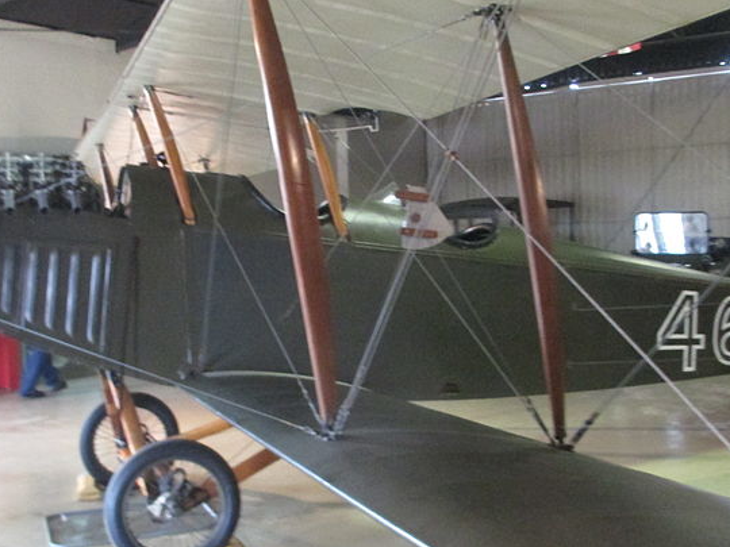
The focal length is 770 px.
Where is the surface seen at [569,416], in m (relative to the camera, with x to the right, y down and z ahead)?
(1.59, 1.11, 5.96)

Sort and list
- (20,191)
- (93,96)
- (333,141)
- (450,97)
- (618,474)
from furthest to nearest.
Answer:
(93,96), (333,141), (450,97), (20,191), (618,474)

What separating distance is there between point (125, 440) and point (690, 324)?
3435 mm

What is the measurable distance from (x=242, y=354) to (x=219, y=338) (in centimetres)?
15

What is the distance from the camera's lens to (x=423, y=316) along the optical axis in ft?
13.8

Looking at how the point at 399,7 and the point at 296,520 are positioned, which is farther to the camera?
the point at 296,520

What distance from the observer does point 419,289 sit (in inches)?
165

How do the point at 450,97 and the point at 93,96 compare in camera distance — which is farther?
the point at 93,96

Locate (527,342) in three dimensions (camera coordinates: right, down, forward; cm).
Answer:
(93, 40, 441)

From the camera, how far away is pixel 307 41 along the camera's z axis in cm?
362

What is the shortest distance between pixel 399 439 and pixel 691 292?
2.88 m

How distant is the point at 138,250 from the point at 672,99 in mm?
10135

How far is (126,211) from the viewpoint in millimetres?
3807

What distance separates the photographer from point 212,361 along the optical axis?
3893 millimetres

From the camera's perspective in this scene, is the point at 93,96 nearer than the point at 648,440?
No

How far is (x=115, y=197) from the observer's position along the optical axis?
13.0 ft

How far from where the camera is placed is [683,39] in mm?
10725

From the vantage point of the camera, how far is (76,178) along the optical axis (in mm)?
3856

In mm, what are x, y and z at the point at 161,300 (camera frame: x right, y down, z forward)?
(-1015, 136, 3806)

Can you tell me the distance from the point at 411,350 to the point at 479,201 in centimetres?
723

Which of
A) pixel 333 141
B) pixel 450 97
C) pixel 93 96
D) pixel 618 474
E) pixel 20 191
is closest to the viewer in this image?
pixel 618 474

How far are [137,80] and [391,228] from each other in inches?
64.0

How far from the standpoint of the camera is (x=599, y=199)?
40.9 ft
